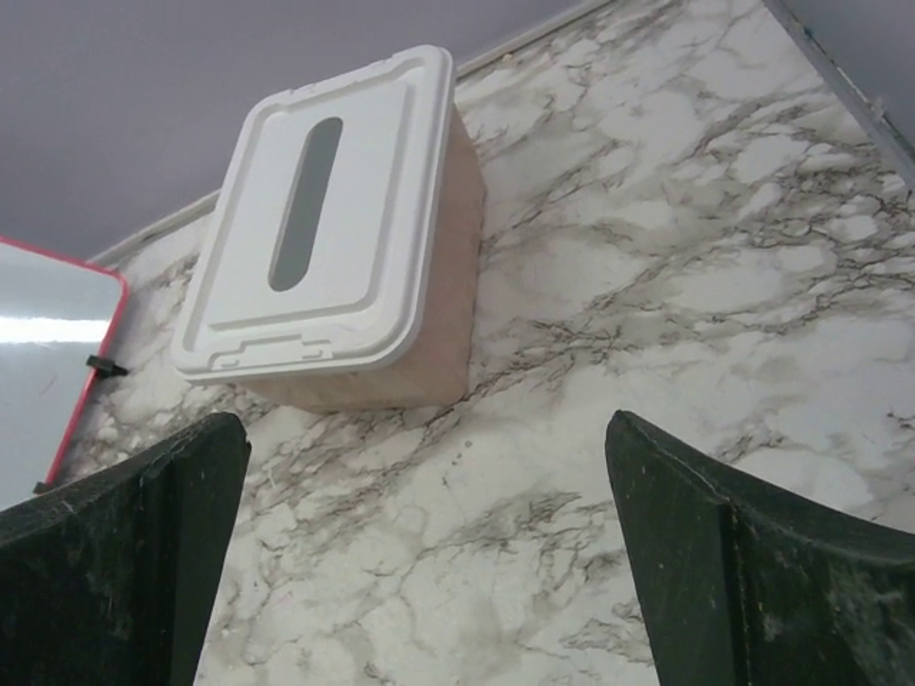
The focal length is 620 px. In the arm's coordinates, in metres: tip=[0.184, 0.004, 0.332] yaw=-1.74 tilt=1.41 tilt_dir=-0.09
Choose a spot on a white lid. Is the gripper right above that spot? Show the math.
White lid: pixel (305, 300)
Where the gripper would land: (646, 599)
Offset right in the picture ≈ -0.177 m
Offset up in the picture ≈ 0.186 m
Picture right, in the arm's axes = (cos(yaw), sin(yaw)) = (cos(-1.74), sin(-1.74)) = (-0.168, -0.986)
Picture up, in the arm's axes = (-sin(yaw), cos(yaw)) = (0.986, -0.168)
Move = offset right × picture right + offset up × picture up = -0.177 × (-0.168, -0.986) + 0.186 × (0.986, -0.168) = (0.213, 0.143) m
Target = tip + move = (0.184, 0.004) + (0.213, 0.143) = (0.397, 0.147) m
Distance to move = √(0.213² + 0.143²) = 0.257 m
Lined up (within 0.02 m)? 0.257 ≥ 0.02, so no
